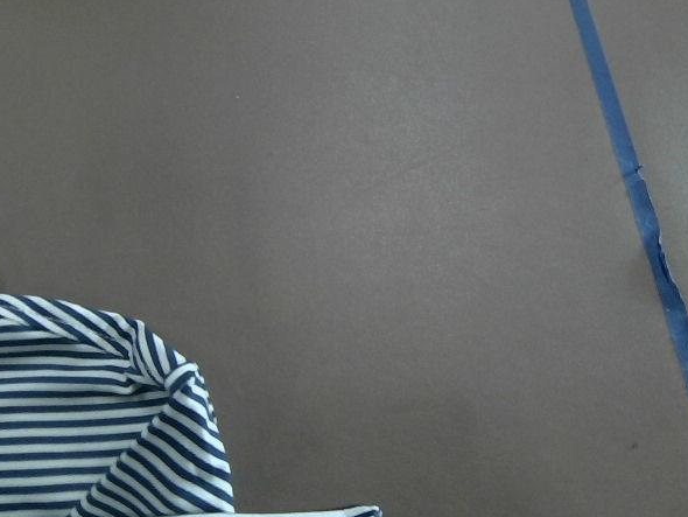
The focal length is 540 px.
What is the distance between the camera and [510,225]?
254 mm

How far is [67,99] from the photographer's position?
0.279 m

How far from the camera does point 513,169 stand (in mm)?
265

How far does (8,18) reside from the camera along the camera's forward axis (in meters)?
0.298

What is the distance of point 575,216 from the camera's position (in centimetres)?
25.6

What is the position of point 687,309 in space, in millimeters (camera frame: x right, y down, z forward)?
(154, 23, 240)

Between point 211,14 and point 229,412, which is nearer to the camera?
point 229,412

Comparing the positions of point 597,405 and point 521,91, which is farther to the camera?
point 521,91

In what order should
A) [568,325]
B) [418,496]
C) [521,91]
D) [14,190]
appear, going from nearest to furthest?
[418,496], [568,325], [14,190], [521,91]

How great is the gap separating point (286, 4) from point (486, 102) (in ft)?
0.411

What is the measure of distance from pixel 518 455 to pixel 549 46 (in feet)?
0.698

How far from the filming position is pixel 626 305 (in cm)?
24.1

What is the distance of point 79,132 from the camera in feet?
0.892

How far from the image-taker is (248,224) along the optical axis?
25.4cm

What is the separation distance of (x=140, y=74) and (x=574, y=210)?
0.232 m

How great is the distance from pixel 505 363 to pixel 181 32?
0.240 m

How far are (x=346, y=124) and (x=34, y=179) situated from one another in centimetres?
15.5

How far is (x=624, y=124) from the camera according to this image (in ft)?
0.900

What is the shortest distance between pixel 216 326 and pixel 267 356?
27 mm

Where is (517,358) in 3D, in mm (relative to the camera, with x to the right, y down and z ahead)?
(75, 43, 232)

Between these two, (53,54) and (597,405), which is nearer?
(597,405)

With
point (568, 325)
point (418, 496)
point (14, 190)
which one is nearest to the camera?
point (418, 496)

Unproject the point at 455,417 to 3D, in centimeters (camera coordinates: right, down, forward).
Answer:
(4.6, 6.6, 22.4)
